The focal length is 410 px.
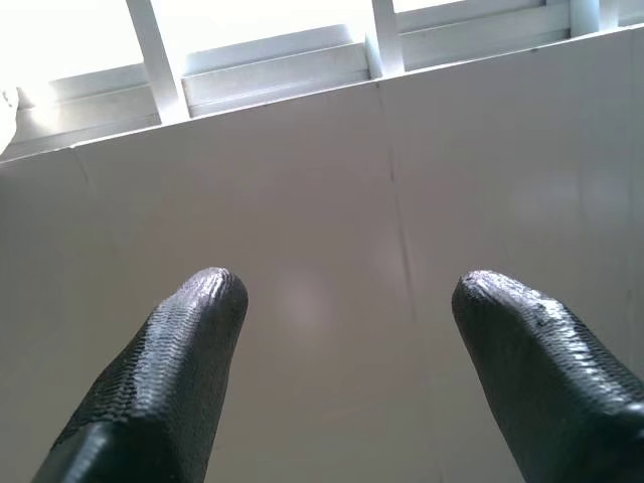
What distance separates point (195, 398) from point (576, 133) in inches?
12.83

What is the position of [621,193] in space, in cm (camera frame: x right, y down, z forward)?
(23.2, -3.6, 31.8)

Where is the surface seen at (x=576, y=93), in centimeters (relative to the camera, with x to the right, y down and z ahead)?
(17.9, -10.5, 29.0)

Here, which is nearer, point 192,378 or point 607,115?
point 192,378

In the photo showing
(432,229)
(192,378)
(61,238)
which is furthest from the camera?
(432,229)

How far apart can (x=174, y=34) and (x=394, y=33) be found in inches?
6.59

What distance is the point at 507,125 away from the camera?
28.6cm

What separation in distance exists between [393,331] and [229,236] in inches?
5.59

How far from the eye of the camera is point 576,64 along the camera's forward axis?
0.284 metres

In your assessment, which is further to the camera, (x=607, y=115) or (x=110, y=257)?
(x=607, y=115)

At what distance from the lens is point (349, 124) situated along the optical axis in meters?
0.265

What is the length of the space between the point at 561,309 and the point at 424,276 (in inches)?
9.17

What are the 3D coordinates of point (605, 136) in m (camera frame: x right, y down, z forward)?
(0.209, -0.077, 0.303)

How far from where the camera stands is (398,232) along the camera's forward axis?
291mm

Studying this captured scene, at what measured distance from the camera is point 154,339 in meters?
0.066

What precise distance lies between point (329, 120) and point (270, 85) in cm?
9.1

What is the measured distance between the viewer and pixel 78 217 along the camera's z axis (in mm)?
250

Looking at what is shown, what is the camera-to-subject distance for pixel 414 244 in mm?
296

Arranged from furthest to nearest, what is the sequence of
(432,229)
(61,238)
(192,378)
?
(432,229) → (61,238) → (192,378)

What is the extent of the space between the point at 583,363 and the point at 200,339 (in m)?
0.062

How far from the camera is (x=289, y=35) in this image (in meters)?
0.326

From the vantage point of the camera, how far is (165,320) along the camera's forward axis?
0.232ft

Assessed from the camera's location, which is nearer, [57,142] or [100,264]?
[100,264]
